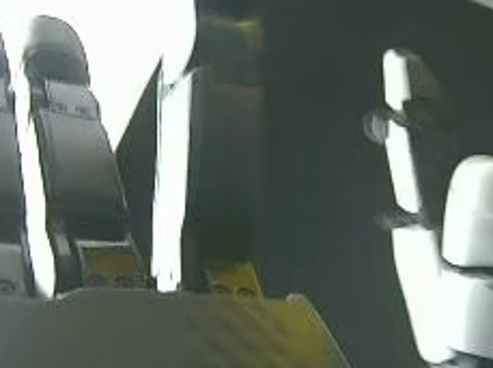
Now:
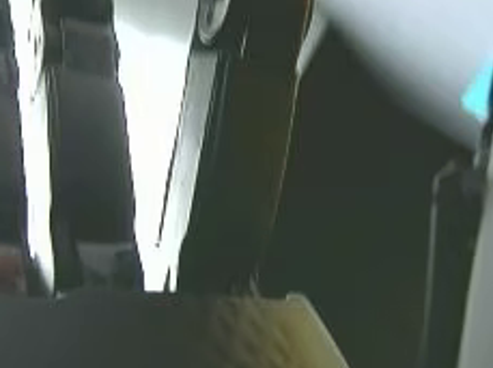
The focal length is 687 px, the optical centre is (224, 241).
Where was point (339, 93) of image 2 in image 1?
out of view
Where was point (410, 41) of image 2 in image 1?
out of view
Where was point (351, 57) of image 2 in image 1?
out of view
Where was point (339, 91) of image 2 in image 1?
out of view
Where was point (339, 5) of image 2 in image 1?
out of view
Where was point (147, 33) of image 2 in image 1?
out of view
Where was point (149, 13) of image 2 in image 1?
out of view
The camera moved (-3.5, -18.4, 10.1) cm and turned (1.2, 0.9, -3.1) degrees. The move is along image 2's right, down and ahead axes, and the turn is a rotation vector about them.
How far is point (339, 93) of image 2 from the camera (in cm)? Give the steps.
Match in image 1: out of view, so can't triangulate
Depth by eye ≈ 62.5 cm
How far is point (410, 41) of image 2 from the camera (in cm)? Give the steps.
Match in image 1: out of view, so can't triangulate
Depth by eye ≈ 44.6 cm
